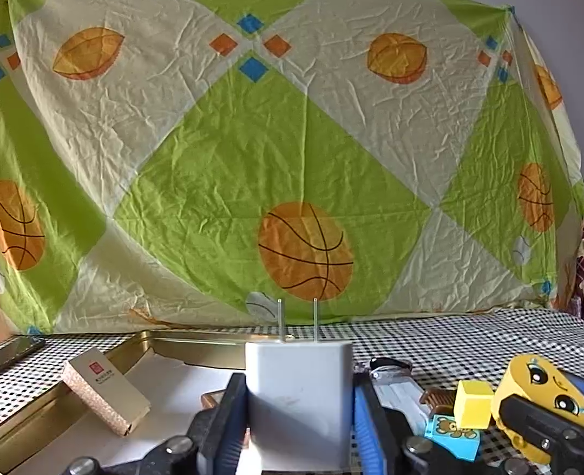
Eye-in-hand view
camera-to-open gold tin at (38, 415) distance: 17.8 cm
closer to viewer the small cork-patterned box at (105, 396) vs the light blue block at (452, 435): the light blue block
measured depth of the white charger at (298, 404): 9.9 cm
